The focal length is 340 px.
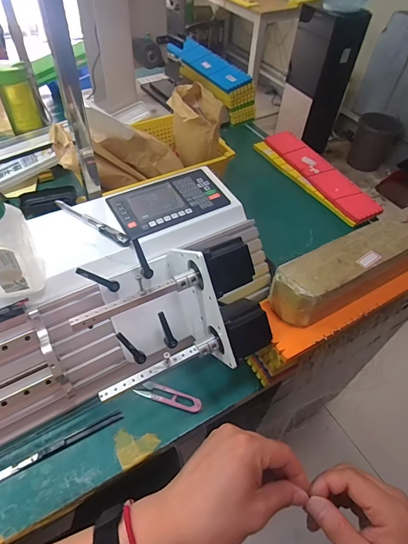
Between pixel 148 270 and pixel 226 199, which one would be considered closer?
pixel 148 270

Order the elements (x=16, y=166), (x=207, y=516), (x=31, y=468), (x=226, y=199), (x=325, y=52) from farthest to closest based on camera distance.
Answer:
(x=325, y=52), (x=16, y=166), (x=226, y=199), (x=31, y=468), (x=207, y=516)

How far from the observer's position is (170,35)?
75.1 centimetres

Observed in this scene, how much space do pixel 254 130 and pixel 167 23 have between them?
1.118ft

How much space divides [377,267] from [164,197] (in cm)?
31.0

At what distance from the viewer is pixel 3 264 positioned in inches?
13.98

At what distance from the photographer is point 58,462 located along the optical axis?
42.1cm

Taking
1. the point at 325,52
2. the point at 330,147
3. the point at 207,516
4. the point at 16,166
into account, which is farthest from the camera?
the point at 330,147

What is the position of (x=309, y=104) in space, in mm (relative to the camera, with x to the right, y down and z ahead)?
(553, -875, 1764)

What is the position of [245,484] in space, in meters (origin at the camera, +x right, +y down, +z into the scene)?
(0.035, 0.177, 0.293)

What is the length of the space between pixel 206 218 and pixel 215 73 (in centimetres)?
58.2

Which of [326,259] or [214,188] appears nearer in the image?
[326,259]

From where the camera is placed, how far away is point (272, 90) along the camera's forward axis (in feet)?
8.183

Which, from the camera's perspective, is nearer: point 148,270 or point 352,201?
point 148,270

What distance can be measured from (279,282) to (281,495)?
20.9 cm

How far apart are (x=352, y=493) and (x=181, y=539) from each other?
162 mm

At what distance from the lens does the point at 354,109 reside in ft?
6.622

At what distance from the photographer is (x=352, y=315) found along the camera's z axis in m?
0.441

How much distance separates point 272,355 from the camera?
0.432 meters

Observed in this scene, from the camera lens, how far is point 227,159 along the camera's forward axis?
700 millimetres

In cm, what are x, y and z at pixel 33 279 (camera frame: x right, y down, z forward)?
(-19.9, 0.9, 39.5)

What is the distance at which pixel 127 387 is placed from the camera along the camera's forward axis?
365 mm

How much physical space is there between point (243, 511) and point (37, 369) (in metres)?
0.253
